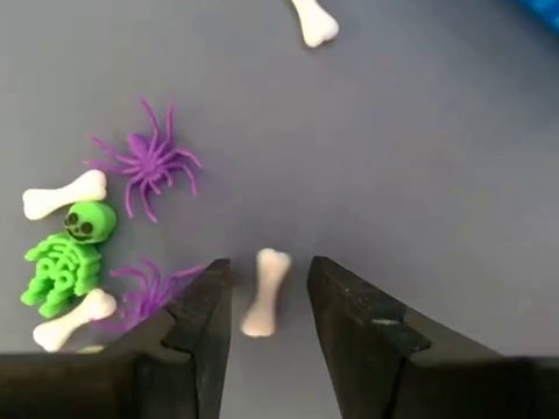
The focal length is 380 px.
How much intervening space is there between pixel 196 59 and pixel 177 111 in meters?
0.016

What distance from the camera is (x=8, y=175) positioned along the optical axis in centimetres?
10.8

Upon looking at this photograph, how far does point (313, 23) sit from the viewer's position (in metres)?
0.103

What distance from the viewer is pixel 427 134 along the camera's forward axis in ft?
0.358

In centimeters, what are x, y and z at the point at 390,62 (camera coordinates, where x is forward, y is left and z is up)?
(10.8, -3.0, 4.1)

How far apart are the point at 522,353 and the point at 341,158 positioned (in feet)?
0.241

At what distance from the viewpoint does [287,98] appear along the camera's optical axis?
108 millimetres

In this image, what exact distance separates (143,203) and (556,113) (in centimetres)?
11.6

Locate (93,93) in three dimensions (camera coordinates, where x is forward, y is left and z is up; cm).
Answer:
(10.7, 5.5, 3.4)

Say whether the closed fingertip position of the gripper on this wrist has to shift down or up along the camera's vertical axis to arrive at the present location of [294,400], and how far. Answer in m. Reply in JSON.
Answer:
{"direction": "down", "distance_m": 0.038}

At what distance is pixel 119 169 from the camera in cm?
10.7

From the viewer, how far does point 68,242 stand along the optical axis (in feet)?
0.326

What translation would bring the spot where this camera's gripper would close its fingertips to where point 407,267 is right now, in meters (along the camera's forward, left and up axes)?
(0.001, -0.035, 0.002)

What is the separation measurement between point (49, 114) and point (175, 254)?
0.185 ft

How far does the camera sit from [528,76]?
0.109m

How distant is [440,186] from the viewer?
0.110 meters

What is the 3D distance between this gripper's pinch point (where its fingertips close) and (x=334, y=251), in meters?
0.016

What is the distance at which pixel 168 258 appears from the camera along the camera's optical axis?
10.9 centimetres

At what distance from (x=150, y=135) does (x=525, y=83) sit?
10.5 cm

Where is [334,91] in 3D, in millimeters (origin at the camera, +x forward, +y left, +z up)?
(108, -15, 33)

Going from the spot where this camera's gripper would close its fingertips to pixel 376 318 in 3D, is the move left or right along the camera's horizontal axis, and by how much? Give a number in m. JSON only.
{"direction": "right", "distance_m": 0.018}

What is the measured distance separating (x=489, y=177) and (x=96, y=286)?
0.378 ft
